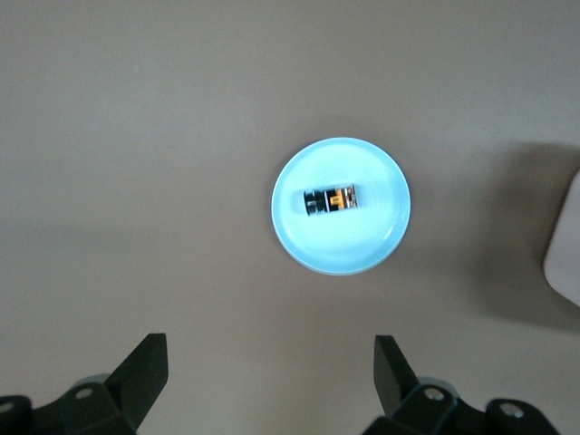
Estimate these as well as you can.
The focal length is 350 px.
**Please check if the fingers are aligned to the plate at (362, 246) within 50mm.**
no

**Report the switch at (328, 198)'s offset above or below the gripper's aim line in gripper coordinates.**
up 66mm

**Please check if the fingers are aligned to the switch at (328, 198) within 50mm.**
no

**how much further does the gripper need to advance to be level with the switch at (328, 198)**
294mm

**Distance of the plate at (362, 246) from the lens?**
494mm

